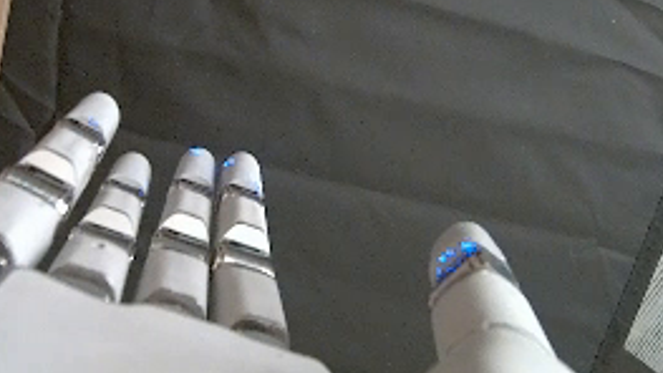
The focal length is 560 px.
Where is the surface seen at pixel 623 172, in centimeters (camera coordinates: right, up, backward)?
(34.7, 1.7, -73.8)

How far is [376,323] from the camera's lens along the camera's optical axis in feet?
2.33

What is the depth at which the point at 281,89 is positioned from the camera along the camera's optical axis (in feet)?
2.03

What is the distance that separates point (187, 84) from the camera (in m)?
0.59

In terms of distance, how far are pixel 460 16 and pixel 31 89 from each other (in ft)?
1.55

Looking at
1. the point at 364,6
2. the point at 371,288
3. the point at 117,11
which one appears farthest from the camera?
the point at 371,288

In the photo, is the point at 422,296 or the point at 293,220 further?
the point at 422,296

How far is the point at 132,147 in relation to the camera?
1.957 feet

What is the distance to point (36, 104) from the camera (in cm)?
56.5

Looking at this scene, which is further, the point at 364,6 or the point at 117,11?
the point at 364,6

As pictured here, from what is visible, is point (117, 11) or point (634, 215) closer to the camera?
point (117, 11)

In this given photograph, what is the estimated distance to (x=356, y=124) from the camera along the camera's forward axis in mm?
647

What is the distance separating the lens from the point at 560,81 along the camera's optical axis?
2.268 ft

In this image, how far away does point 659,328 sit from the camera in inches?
63.00

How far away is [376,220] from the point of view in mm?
679

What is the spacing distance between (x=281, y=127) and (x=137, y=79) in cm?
16.4

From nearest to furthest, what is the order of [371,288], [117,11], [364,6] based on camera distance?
[117,11]
[364,6]
[371,288]

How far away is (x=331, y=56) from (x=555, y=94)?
0.27m

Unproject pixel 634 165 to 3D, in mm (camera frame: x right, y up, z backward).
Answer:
(359, 25, -739)

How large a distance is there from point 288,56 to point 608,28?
0.37 metres

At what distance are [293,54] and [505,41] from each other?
242 mm

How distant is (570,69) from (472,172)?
0.15 metres

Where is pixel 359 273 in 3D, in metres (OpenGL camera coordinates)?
(0.028, -0.096, -0.690)
